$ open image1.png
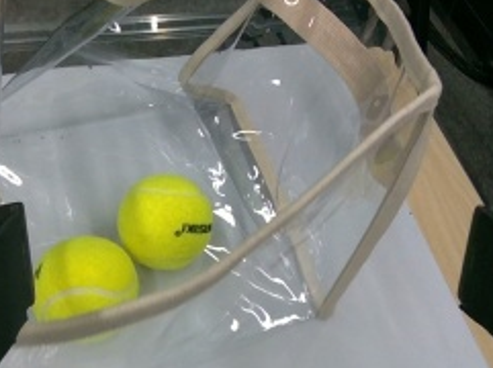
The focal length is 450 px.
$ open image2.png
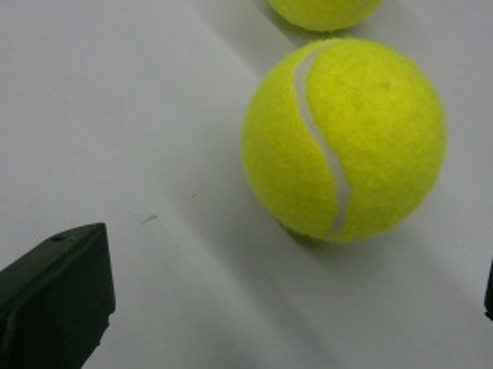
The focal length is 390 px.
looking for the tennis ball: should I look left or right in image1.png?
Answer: Left.
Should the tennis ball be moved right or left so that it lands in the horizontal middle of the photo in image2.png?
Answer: Left.
